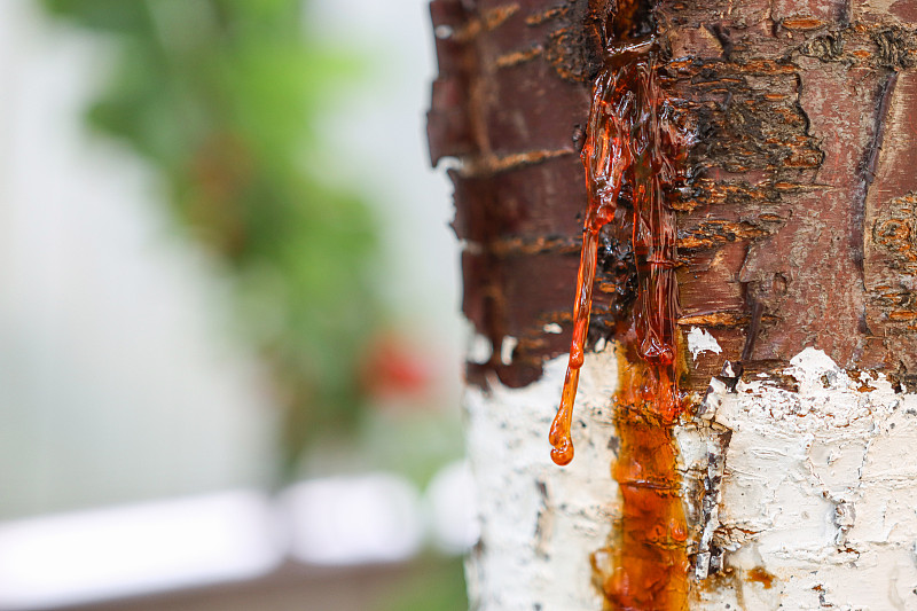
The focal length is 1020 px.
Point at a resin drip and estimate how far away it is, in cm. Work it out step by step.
Position in the image: (647, 368)
Opposite edges: (628, 47), (642, 606)
Size in the image = √((642 - 628)² + (606 - 47)²) = 559 px
Actual size ≈ 12.0 cm
Depth = focal length · actual size / size in the image = 1020 · 12.0 / 559 = 21.9 cm
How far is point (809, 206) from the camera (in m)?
0.21
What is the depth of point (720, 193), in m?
0.21
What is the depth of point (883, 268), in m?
0.21
